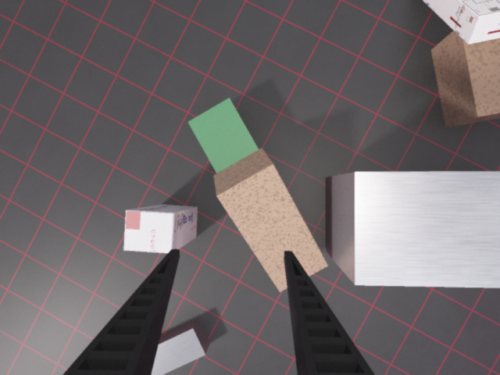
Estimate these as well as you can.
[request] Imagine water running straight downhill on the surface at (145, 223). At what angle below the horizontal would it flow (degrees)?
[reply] 0°
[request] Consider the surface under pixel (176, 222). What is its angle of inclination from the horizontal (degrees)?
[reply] 89°
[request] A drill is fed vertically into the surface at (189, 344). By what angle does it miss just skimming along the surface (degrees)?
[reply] 90°
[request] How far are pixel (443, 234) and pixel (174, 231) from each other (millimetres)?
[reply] 184 mm
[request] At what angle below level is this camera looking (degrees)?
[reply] 86°
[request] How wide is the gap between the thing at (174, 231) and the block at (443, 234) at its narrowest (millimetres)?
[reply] 126 mm
